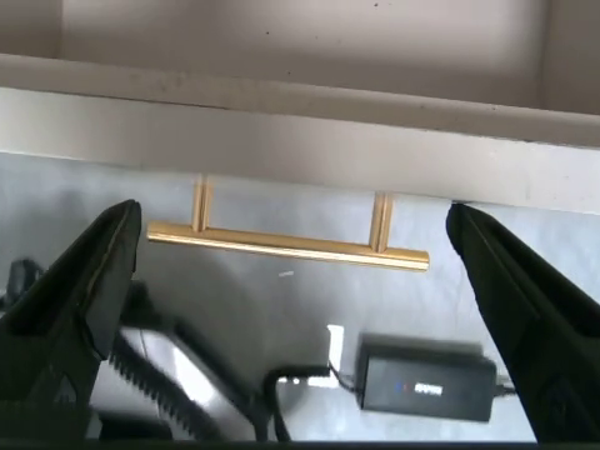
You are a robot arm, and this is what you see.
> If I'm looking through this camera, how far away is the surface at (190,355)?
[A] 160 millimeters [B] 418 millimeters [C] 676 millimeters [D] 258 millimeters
B
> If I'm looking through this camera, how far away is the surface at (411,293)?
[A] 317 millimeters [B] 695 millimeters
B
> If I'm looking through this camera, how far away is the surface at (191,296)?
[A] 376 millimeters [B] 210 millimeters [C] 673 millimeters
C
